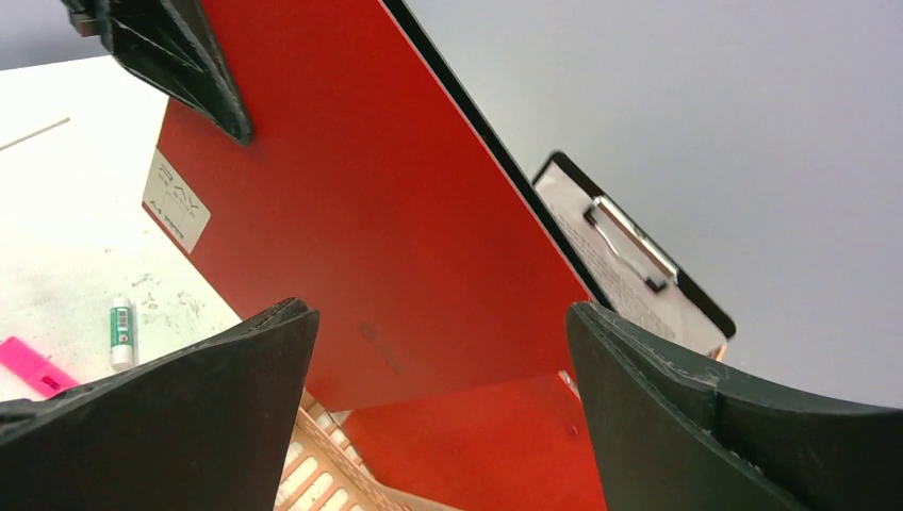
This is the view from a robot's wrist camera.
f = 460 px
Is the folder located at (x=653, y=293) to the gripper's left or to its right?
Options: left | right
right
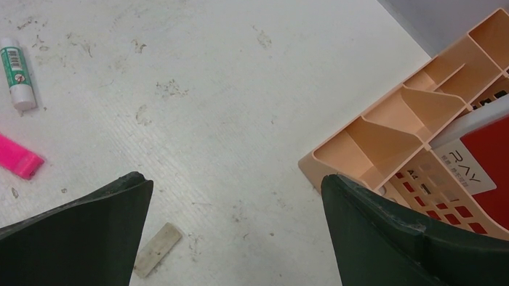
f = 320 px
Is the green-and-white tube to the gripper's left or to its right?
Options: right | left
left
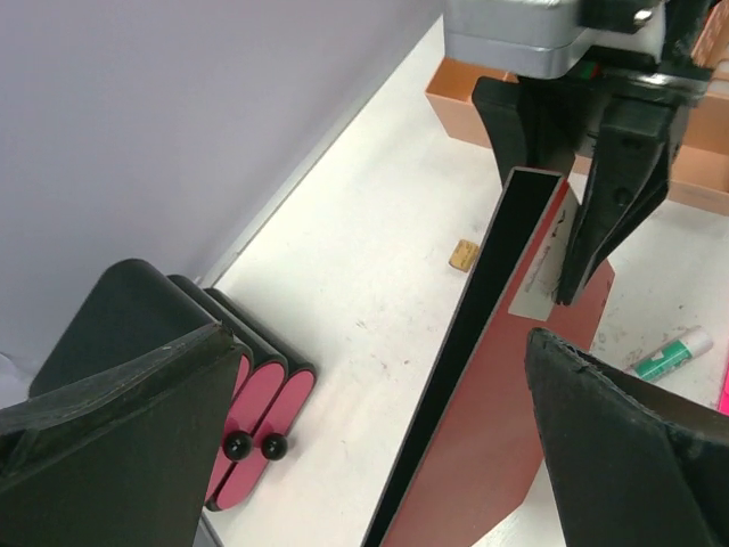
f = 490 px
Is the glue stick to the gripper's left or to its right?
Options: right | left
right
